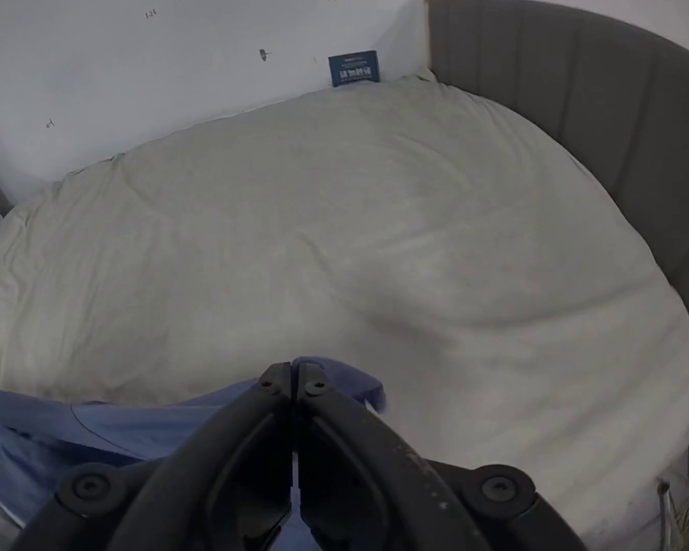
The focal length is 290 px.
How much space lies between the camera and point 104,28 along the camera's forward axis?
0.50 metres

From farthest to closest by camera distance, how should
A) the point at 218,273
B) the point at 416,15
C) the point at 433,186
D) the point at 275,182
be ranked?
the point at 416,15, the point at 275,182, the point at 433,186, the point at 218,273

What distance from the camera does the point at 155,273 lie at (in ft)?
1.28

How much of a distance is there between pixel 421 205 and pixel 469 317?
0.19 metres

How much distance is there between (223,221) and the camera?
45.0 centimetres

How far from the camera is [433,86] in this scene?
748mm

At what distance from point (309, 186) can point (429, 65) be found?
770 millimetres

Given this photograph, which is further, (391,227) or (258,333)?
(391,227)

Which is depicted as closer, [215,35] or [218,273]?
[218,273]

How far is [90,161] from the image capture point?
0.85 meters

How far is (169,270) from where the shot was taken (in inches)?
15.40

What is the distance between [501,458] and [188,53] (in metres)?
1.23

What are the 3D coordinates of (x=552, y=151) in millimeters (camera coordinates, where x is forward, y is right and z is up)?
(418, 390, 207)

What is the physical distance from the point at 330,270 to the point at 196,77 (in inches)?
36.51

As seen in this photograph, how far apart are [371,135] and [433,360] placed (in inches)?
18.94

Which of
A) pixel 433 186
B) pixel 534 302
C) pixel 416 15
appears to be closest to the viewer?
pixel 534 302

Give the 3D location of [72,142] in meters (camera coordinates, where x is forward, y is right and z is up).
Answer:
(0.757, -1.129, 0.532)

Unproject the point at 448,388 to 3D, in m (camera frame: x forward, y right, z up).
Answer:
(0.262, 0.102, -0.110)

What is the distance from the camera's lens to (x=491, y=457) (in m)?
0.21

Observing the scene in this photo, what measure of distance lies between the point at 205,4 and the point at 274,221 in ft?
2.81

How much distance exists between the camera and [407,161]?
0.49 m

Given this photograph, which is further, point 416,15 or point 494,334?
point 416,15

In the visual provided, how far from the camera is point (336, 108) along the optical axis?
71.5 cm
